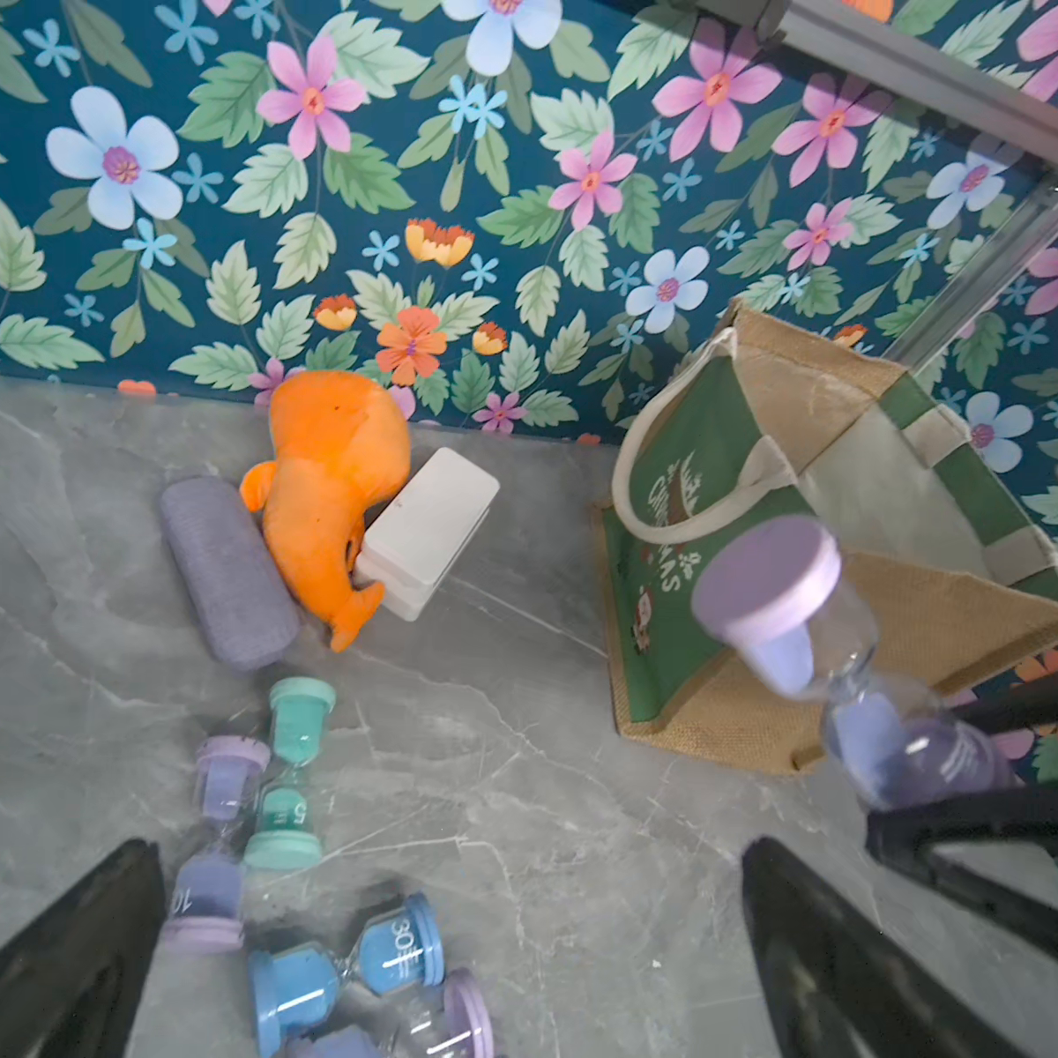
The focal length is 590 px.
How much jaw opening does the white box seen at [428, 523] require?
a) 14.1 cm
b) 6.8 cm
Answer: b
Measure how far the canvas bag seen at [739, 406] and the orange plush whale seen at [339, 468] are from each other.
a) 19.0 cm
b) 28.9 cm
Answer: b
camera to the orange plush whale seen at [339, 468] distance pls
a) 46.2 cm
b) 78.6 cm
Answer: a
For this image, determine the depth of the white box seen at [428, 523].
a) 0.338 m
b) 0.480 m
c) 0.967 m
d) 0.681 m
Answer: b
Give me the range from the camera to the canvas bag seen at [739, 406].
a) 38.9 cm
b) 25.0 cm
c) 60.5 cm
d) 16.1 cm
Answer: a
